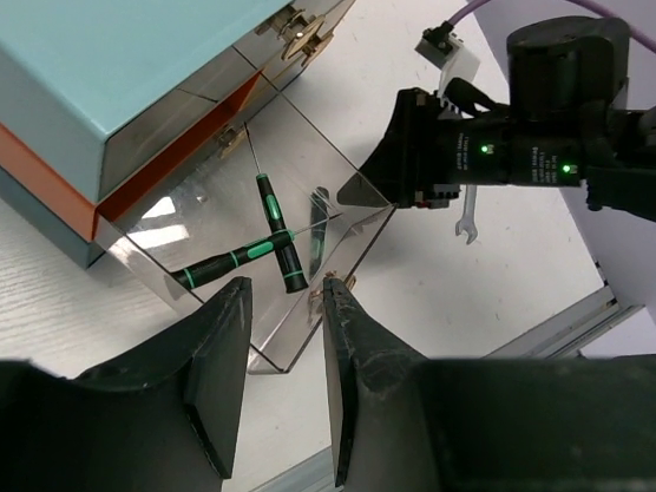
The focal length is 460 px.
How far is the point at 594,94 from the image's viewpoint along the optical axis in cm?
32.0

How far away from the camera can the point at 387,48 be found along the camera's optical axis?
0.63 m

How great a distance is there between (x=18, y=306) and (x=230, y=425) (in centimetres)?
31.8

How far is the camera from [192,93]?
232mm

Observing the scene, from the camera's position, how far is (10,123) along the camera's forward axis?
0.22m

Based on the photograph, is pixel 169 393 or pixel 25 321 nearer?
pixel 169 393

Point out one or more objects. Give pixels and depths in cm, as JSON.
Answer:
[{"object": "orange panel", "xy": [43, 168], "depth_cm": 24.1}, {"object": "small silver wrench", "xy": [467, 215], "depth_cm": 60.6}]

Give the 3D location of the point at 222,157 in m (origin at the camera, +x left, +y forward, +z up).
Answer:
(0.100, 0.433, 0.084)

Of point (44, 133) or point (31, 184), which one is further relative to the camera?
point (31, 184)

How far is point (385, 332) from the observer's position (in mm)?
99

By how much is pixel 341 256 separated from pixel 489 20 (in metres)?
0.65

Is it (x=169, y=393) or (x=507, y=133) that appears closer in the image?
(x=169, y=393)

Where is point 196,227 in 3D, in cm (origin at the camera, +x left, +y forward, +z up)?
(12.4, 43.0, 1.8)

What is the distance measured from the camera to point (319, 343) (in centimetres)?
45.9

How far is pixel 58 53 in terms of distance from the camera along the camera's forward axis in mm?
177

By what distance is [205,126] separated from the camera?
0.36 metres

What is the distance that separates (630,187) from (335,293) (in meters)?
0.28

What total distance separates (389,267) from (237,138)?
0.22 m
